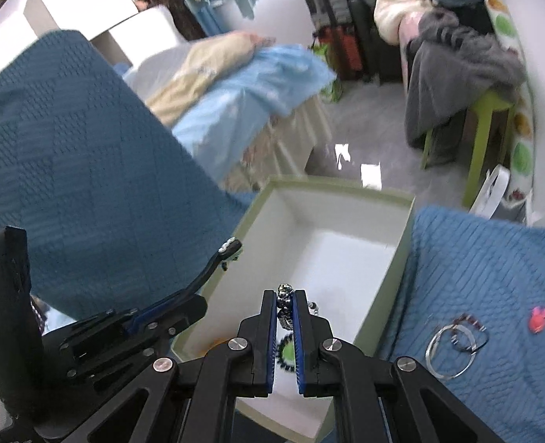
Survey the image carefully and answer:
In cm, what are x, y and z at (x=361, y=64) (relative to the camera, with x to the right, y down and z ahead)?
(57.0, -105.1, 127.1)

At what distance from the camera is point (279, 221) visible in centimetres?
33.4

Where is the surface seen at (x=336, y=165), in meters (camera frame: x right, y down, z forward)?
(0.280, -0.248, 1.019)

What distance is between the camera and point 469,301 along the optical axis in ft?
0.69

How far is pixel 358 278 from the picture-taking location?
0.956ft

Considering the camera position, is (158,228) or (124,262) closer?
(124,262)

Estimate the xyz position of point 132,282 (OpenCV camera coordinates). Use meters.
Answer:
(-0.220, 0.092, 0.322)

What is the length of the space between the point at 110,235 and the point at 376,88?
1.59 meters

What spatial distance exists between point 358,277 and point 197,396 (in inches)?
10.87

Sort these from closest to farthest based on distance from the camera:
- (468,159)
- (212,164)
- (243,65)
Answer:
(212,164) < (243,65) < (468,159)

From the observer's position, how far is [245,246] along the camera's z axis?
291mm

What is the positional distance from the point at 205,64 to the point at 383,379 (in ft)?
2.25

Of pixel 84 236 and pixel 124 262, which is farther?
pixel 124 262

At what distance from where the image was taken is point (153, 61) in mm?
555

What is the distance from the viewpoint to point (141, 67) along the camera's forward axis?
55.3 centimetres

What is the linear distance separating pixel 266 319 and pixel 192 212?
0.36m

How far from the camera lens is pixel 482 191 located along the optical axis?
423mm

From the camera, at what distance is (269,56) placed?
2.054ft

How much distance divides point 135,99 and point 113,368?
384mm

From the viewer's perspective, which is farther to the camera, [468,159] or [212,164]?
[468,159]

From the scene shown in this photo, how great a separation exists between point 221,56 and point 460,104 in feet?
2.13

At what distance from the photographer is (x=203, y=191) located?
444mm

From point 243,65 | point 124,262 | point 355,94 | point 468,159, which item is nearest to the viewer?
point 124,262
